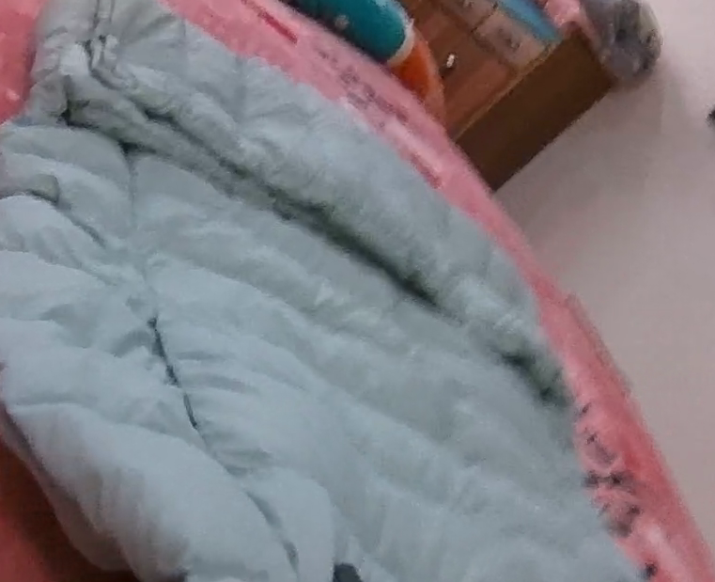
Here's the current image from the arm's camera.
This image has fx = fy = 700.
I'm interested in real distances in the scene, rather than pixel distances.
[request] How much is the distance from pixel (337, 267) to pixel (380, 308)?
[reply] 1.2 inches
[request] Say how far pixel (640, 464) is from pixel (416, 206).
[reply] 16.5 inches
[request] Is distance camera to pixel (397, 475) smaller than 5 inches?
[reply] No
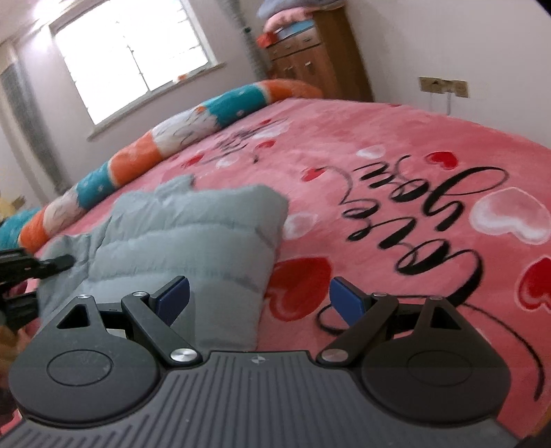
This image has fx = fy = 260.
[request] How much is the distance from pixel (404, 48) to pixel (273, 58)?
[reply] 44.2 inches
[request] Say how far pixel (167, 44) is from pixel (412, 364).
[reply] 108.8 inches
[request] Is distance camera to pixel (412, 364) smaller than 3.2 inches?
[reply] Yes
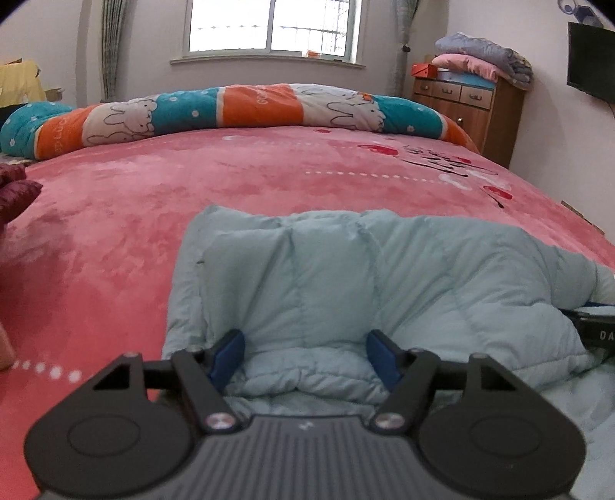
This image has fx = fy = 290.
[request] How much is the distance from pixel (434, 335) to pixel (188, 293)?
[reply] 5.0 inches
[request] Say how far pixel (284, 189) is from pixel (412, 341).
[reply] 10.0 inches
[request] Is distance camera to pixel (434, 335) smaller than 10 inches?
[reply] Yes
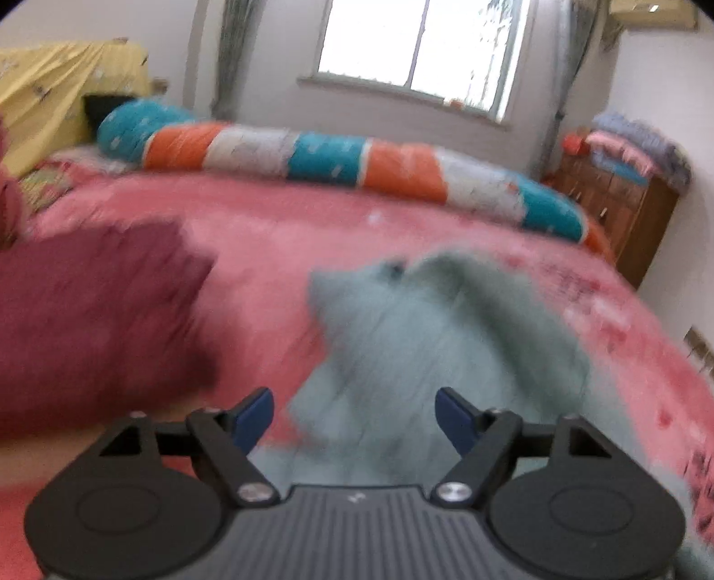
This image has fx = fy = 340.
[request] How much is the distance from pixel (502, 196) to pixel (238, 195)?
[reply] 28.4 inches
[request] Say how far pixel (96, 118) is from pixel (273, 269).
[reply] 42.0 inches
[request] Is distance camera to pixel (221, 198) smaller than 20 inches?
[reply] No
